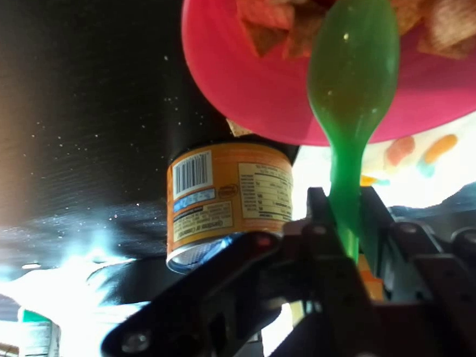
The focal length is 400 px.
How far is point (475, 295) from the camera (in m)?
0.089
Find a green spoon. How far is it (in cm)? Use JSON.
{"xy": [354, 61], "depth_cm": 13.1}
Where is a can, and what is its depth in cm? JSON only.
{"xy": [231, 176], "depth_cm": 22.9}
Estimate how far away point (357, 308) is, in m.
0.085
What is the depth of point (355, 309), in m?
0.084
